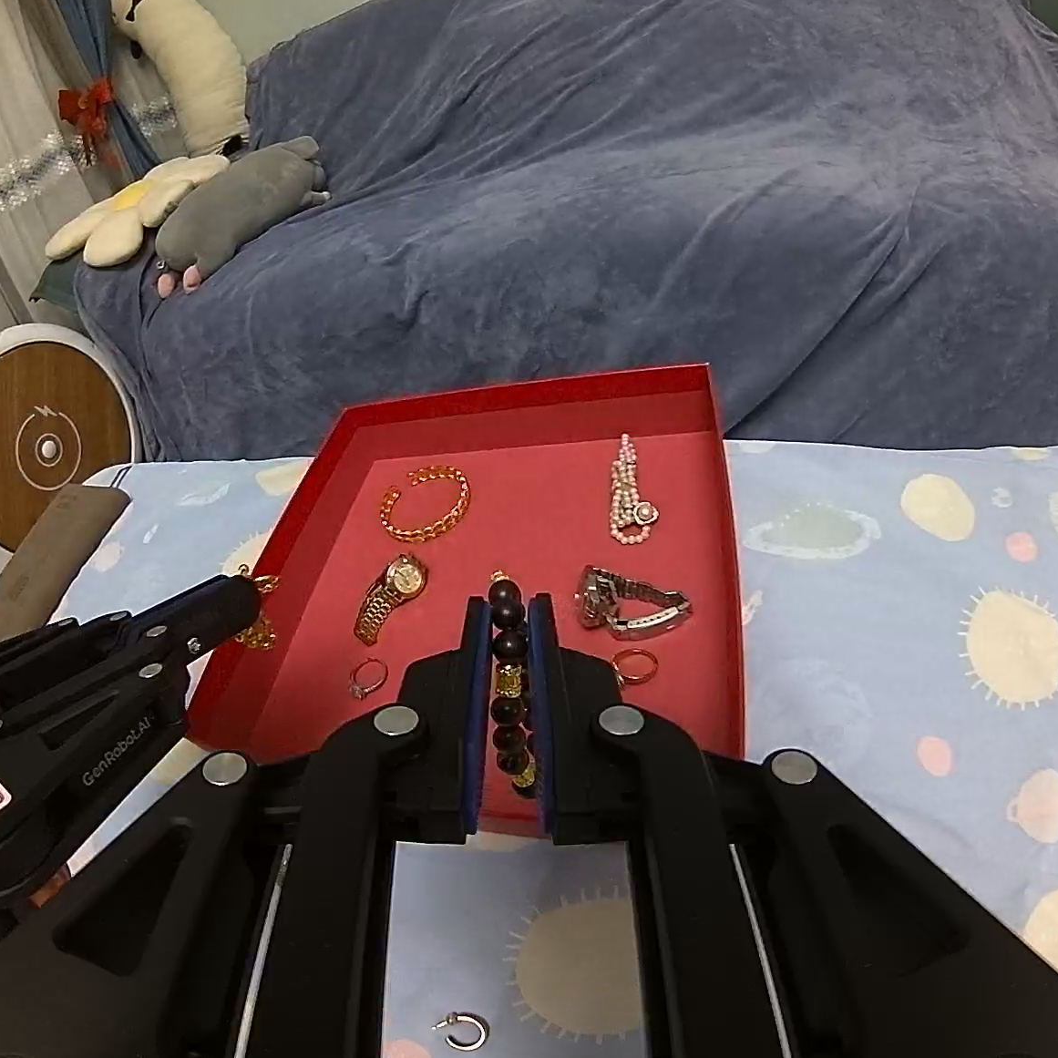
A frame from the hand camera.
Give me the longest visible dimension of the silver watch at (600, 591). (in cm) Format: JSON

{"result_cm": 4.9}

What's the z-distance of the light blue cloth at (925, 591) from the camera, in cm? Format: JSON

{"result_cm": 21.1}

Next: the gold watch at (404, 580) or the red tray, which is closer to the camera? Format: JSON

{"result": "gold watch"}

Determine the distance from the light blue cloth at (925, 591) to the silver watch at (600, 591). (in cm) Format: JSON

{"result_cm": 16.3}

